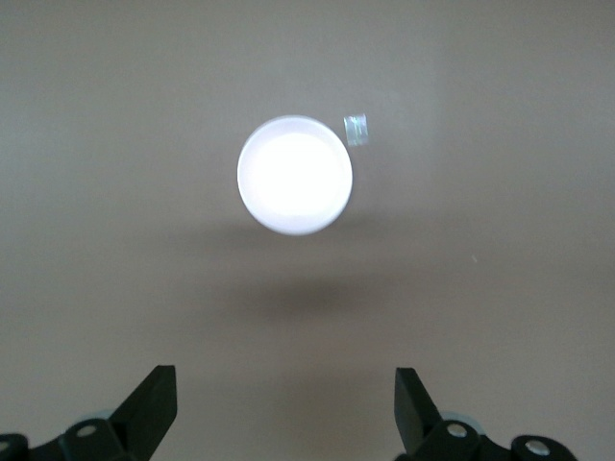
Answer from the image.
> In three-dimensional space, how far apart are the surface at (70, 18) and the surface at (224, 213) (centimetres)?
26.9 cm
> Estimate the camera's range to the surface at (528, 108). (in centimetres)
41.5 cm
> How far does the surface at (528, 108) sit from the surface at (431, 117) (centimetres)?
10.9 cm
